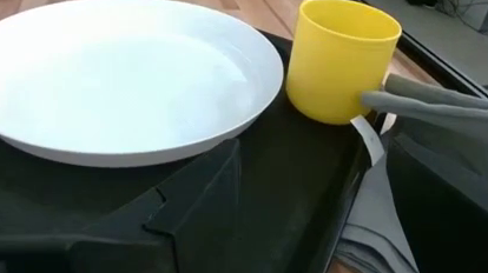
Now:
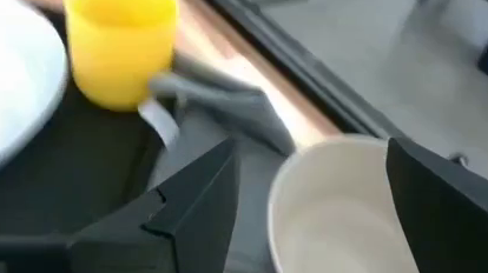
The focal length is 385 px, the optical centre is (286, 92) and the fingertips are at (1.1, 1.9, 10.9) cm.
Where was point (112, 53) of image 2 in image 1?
[330, 63]
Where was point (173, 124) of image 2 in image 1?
[380, 144]
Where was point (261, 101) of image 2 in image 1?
out of view
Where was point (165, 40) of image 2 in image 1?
[385, 54]
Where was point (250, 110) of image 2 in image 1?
[483, 123]
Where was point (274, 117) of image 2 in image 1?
out of view
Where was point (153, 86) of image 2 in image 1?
[366, 99]
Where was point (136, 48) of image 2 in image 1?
[355, 58]
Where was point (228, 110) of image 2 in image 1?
[451, 123]
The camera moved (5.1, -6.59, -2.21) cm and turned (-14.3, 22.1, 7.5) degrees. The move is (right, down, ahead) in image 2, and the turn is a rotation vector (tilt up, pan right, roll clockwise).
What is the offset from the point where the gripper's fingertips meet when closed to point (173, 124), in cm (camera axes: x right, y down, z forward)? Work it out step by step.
In image 1: (380, 144)
Lens distortion: small
With the camera's turn undone = (380, 144) rotated by (14.3, -22.1, -7.5) degrees = (228, 44)
Disparity in y = 44 − 124 = -80 px
Pixels from centre = 44 − 92 = -48 px
Depth = (focal length × move down − pixels from centre × move ahead) / disparity = (385 × (-6.59) − (-48) × (-2.21)) / (-80) = (-2537.15 − 106.08) / (-80) = -2643.23 / (-80) = 33.0 cm
Right of the camera = (x − centre x) × depth / focal length = (173 − 286) × 33.0 / 385 = -9.7 cm
Down from the camera = (y − centre y) × depth / focal length = (124 − 92) × 33.0 / 385 = 2.7 cm
Offset = (right, down, depth) − fingertips = (-9.7, 2.7, 33.0) − (1.1, 1.9, 10.9) = (-10.8, 0.8, 22.1) cm
Would the fingertips close on that exact spot? no
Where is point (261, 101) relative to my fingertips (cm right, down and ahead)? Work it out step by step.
In image 1: out of view, so can't triangulate
Estimated depth ≈ 28.3 cm
Right of the camera = (x − centre x) × depth / focal length = (261 − 286) × 28.3 / 385 = -1.8 cm
Down from the camera = (y − centre y) × depth / focal length = (101 − 92) × 28.3 / 385 = 0.7 cm
Offset = (right, down, depth) − fingertips = (-1.8, 0.7, 28.3) − (1.1, 1.9, 10.9) = (-2.9, -1.2, 17.4) cm
Would the fingertips close on that exact spot? no
